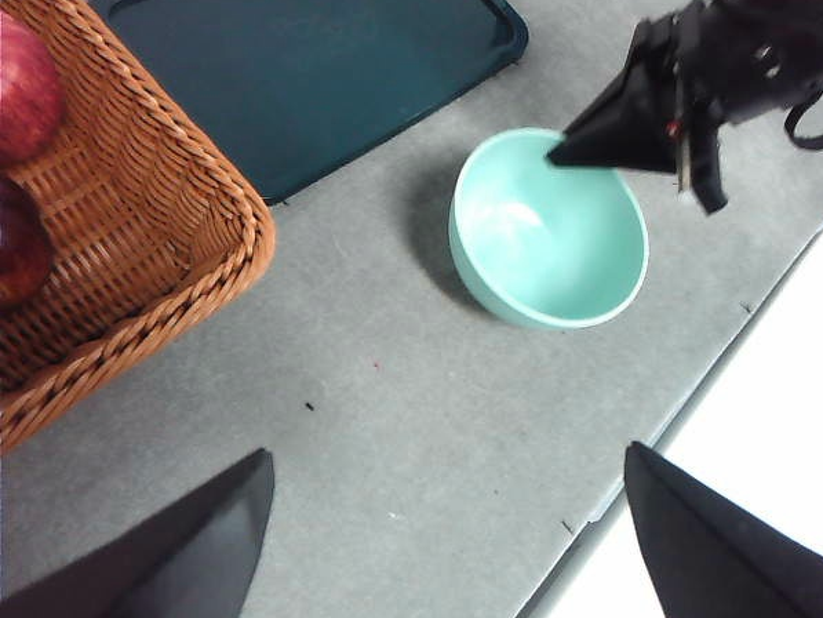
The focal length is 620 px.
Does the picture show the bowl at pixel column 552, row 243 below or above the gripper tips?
The bowl at pixel column 552, row 243 appears above the gripper tips in the picture.

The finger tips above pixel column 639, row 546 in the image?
Yes.

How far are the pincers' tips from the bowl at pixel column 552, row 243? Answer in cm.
From the fingertips, the distance to the bowl at pixel column 552, row 243 comes to 31.0 cm.

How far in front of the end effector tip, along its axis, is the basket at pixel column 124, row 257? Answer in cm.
The gripper's remaining advance to be level with the basket at pixel column 124, row 257 is 20.5 cm.

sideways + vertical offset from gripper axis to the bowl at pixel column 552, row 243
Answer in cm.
To center the bowl at pixel column 552, row 243 on the tool axis, the gripper moves 6.6 cm right and 3.2 cm down.

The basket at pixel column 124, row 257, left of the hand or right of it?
With the gripper as reference, the basket at pixel column 124, row 257 sits to the left.

